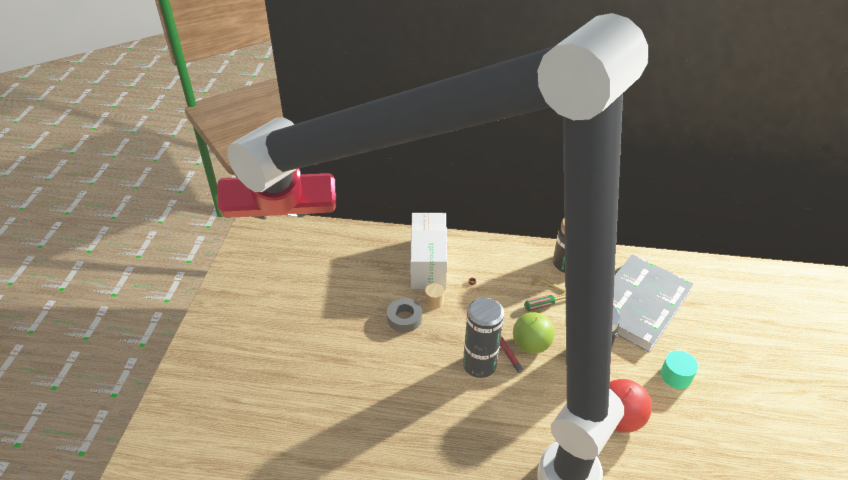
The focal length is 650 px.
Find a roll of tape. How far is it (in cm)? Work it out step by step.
Pixel: (404, 307)
Opposite edges: (387, 315), (421, 315)
Size in pixels = 421 - 387 = 34 px
Actual size ~ 5.6 cm
Depth = focal length * actual size / size in pixels = 650 * 5.6 / 34 = 107.1 cm
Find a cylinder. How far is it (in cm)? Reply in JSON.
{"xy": [434, 296], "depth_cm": 109.6}
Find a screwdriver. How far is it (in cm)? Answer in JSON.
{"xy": [541, 302], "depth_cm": 110.6}
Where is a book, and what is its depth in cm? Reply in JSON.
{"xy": [647, 300], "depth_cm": 110.5}
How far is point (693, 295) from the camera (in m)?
1.144
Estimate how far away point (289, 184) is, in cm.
82.5
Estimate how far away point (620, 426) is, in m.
0.912
